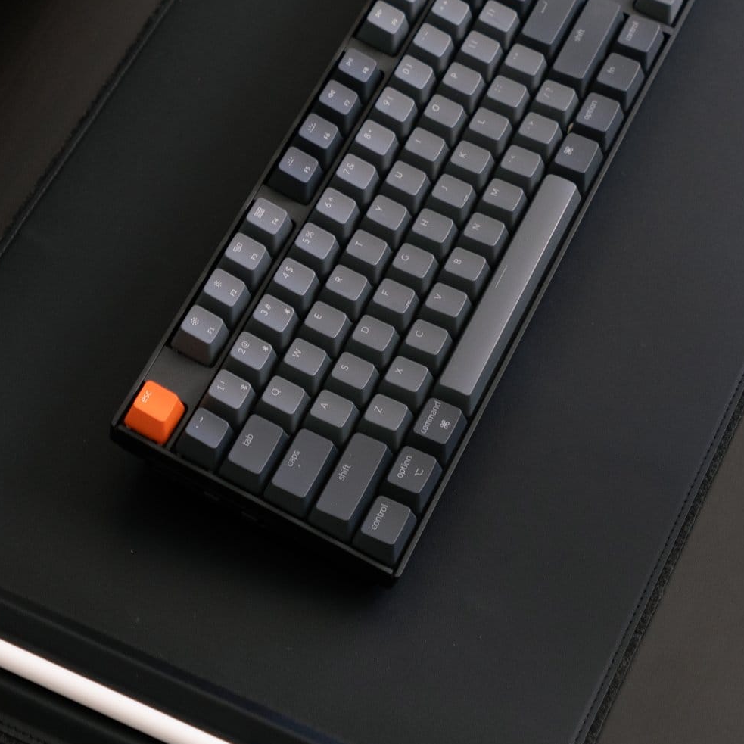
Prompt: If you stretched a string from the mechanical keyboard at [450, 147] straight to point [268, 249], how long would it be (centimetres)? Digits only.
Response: 9.6

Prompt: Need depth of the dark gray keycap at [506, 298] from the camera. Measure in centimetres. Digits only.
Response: 107.3

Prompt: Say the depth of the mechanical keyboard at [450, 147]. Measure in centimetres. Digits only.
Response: 111.2

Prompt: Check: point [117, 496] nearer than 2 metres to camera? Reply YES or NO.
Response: YES

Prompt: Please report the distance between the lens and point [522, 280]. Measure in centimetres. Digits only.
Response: 107.7

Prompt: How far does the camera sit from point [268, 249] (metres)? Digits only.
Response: 1.075

